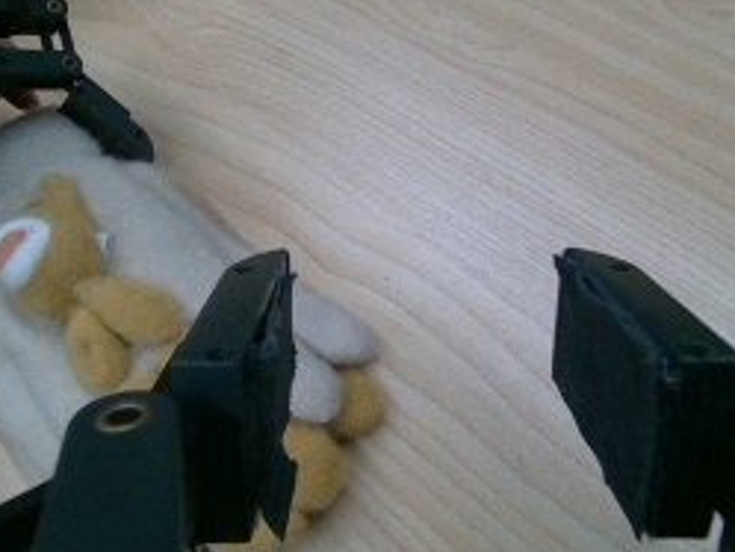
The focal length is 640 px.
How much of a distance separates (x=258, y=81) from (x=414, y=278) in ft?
0.423

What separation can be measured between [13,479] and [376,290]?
13.7 cm

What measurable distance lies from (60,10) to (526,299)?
204mm

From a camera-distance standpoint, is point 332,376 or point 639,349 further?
point 332,376

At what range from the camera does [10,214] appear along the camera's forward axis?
0.663 feet

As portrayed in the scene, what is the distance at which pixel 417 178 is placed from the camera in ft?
0.811

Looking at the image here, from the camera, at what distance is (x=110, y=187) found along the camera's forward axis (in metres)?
0.215

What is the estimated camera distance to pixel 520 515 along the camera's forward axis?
184 millimetres

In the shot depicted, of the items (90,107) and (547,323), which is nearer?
(547,323)

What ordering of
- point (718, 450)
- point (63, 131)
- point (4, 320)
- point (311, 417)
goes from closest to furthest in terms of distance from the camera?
point (718, 450) → point (311, 417) → point (4, 320) → point (63, 131)

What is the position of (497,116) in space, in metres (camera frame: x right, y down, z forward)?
(0.052, -0.064, 0.254)

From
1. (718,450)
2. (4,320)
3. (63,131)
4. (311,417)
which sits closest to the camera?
(718,450)

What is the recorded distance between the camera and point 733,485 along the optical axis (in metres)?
0.070

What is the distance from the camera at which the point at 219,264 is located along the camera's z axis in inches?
8.34

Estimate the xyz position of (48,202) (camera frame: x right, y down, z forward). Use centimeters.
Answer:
(-10.0, -2.3, 20.1)

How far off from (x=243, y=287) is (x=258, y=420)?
21 mm

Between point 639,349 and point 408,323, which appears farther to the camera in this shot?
point 408,323

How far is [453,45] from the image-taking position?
0.278 meters

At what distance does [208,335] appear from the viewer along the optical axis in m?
0.077

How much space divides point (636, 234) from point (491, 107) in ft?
0.257

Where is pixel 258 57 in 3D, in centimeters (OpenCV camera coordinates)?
(-5.1, -10.3, 29.8)

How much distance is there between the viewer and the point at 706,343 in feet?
0.233

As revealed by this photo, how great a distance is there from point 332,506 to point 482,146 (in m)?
0.143
